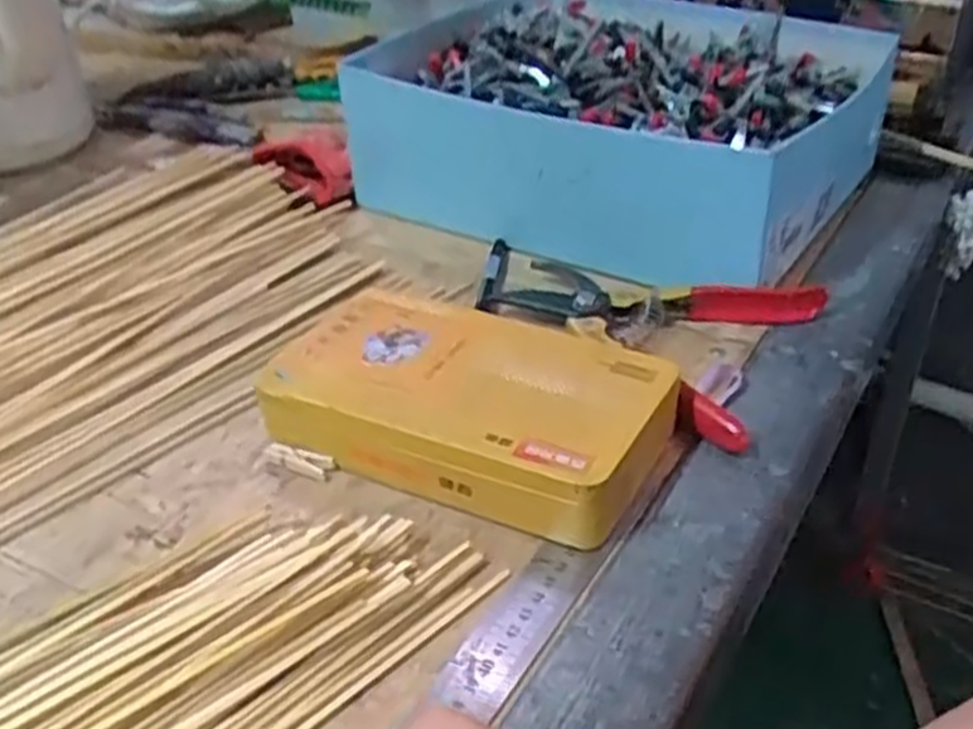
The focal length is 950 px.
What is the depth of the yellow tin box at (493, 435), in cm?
46.0
